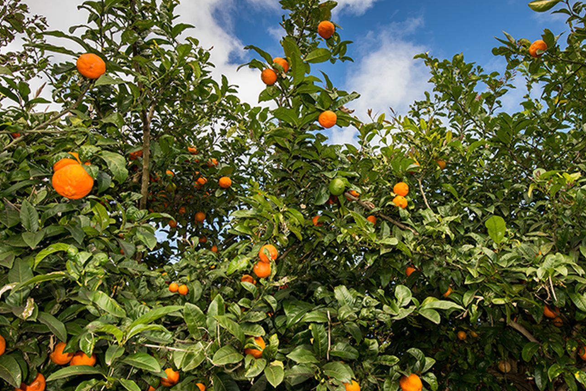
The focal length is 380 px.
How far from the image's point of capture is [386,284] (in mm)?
1566

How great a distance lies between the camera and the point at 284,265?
5.48ft

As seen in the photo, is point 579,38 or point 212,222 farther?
point 212,222

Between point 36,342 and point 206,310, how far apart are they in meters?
0.51

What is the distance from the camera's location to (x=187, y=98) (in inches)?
76.5

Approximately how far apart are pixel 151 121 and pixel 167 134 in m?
0.11

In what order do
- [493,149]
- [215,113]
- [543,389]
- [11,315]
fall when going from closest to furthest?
[11,315] → [543,389] → [493,149] → [215,113]

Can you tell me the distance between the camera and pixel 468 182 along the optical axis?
83.7 inches

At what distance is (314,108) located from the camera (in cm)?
147

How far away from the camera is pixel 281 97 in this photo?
1.53 meters

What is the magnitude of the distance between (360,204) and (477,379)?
1.13 m

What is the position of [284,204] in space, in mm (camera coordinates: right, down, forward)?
(-29, 33, 1588)

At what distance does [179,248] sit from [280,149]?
1493 mm

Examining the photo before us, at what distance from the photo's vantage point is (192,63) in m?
1.77

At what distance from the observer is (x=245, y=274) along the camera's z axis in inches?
63.6

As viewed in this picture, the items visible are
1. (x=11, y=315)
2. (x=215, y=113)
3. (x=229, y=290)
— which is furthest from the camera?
(x=215, y=113)

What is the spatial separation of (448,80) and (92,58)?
201cm

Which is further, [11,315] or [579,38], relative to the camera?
[579,38]

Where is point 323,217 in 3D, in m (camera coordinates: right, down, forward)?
(0.14, 0.09, 1.64)

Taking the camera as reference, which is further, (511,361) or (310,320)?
(511,361)

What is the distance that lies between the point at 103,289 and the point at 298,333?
0.65m

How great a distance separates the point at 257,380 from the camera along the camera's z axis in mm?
1442

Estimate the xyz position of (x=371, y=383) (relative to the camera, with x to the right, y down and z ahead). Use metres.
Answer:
(0.26, 0.61, 1.24)
